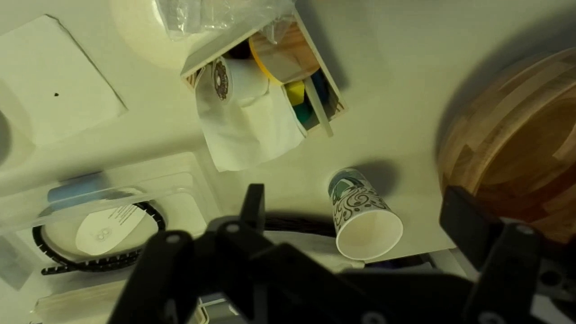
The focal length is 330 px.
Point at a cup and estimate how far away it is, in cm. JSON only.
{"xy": [366, 224], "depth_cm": 45.0}
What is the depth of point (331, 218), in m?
0.557
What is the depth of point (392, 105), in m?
0.450
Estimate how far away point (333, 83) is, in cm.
36.4
